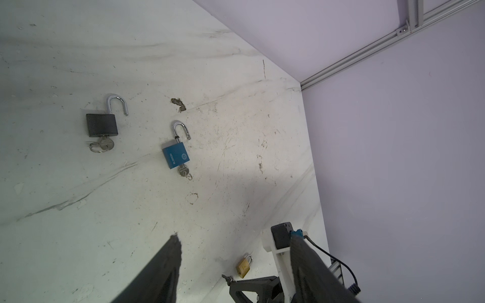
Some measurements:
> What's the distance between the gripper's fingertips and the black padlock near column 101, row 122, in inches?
Approximately 9.8 in.
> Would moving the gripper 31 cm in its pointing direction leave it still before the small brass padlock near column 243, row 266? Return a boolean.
false
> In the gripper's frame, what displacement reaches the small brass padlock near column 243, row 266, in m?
It's 0.013 m to the right, 0.264 m down and 0.146 m forward.
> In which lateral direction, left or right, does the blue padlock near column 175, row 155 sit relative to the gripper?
Hmm, left.
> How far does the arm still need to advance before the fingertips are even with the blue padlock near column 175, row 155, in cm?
19.8 cm from the fingertips.
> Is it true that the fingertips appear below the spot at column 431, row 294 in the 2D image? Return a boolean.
False.
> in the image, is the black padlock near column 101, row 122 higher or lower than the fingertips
In the image, the black padlock near column 101, row 122 appears higher than the fingertips.
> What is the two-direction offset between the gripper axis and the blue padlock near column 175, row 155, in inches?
In the end effector's frame, pointing the fingers straight at the blue padlock near column 175, row 155 calls for a shift of 4.1 in to the left and 2.1 in down.
